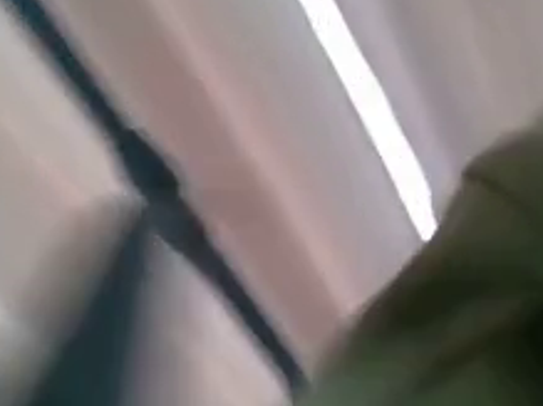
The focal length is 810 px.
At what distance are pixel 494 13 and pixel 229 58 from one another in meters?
0.24

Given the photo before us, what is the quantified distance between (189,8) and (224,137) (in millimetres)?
135

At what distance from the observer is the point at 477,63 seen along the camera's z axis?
2.524 ft

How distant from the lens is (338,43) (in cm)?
72.6

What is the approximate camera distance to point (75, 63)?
0.49 metres

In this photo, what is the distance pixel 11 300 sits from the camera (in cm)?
77.7

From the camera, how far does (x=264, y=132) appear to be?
794 mm

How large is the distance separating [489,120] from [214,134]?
0.27 metres

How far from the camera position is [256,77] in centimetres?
75.0

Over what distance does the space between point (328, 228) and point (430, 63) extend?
0.686 ft

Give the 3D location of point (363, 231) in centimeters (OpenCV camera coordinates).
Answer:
(9.6, 3.0, 86.2)

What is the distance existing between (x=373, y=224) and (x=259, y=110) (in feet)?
0.58

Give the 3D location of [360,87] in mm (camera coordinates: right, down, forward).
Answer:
(81, -105, 755)

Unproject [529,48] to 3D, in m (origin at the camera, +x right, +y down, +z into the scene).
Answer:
(0.240, -0.144, 0.771)

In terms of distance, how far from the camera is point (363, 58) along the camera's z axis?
0.74 m

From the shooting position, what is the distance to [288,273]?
900 millimetres

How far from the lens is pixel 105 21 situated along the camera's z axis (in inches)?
27.29

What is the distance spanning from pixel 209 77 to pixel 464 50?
0.772 ft

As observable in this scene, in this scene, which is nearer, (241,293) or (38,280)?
(241,293)
